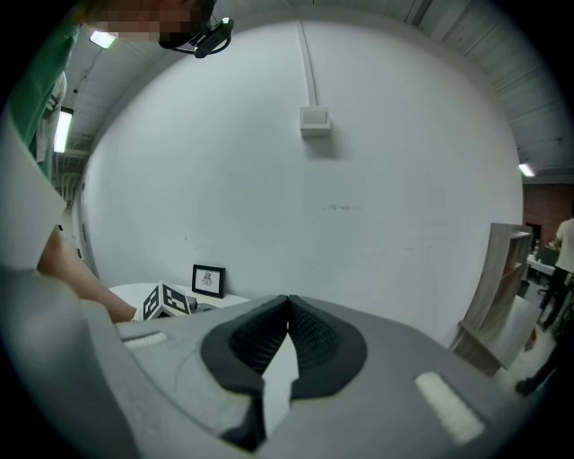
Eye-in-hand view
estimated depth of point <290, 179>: 0.40 metres
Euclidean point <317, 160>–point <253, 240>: 0.33 metres
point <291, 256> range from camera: 0.43 metres
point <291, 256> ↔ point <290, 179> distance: 0.24 metres
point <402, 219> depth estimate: 0.36 metres
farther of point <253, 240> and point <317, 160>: point <253, 240>
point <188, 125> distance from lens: 0.42 metres
